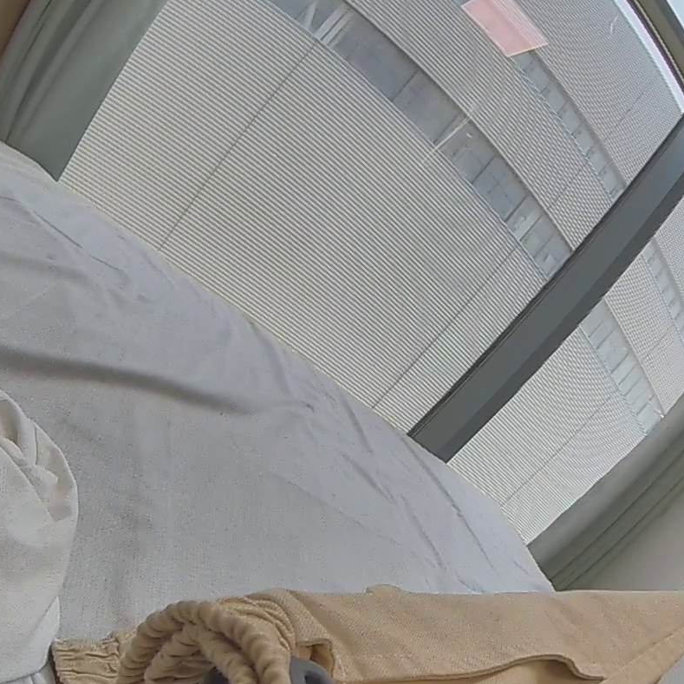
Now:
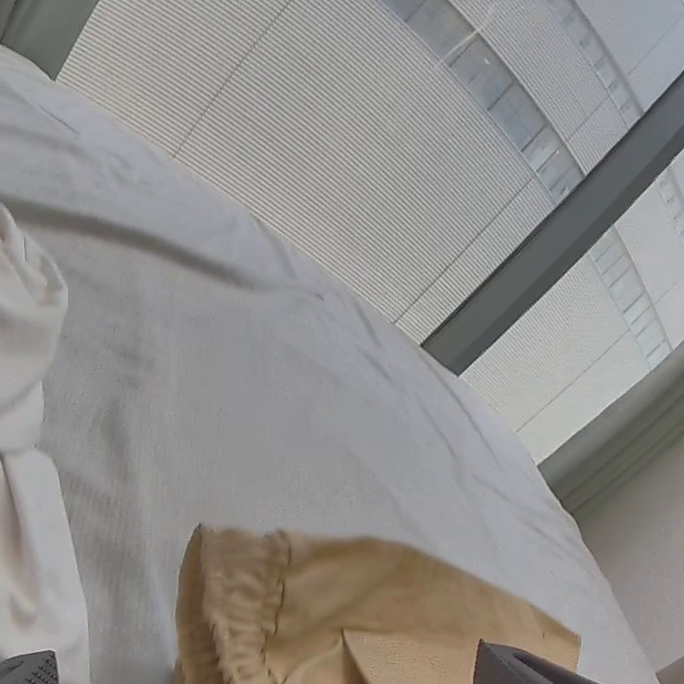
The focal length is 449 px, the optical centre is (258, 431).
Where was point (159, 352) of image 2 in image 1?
[158, 508]
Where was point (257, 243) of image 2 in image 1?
[251, 349]
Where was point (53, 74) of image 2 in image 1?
[56, 175]
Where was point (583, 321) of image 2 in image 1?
[571, 396]
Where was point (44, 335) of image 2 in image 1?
[60, 551]
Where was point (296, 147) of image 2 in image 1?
[289, 244]
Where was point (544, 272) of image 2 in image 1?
[531, 354]
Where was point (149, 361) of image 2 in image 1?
[150, 522]
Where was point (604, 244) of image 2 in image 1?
[593, 316]
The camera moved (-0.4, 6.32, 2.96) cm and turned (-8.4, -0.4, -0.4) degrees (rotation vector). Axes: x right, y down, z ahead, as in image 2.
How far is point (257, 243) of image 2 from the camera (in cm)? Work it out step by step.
Same point in image 1: (251, 349)
Lens distortion: too large to triangulate
Depth ≈ 74.7 cm
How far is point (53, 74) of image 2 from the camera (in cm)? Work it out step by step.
Same point in image 1: (56, 175)
Lens distortion: too large to triangulate
Depth ≈ 76.5 cm
